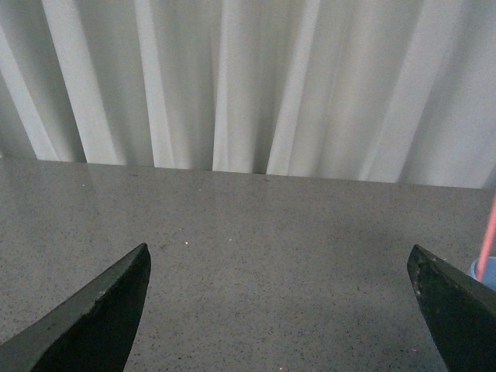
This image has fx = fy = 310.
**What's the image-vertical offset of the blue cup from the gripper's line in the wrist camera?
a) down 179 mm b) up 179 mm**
a

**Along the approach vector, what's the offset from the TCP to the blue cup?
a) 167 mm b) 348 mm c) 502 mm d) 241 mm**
a

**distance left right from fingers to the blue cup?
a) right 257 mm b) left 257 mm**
a

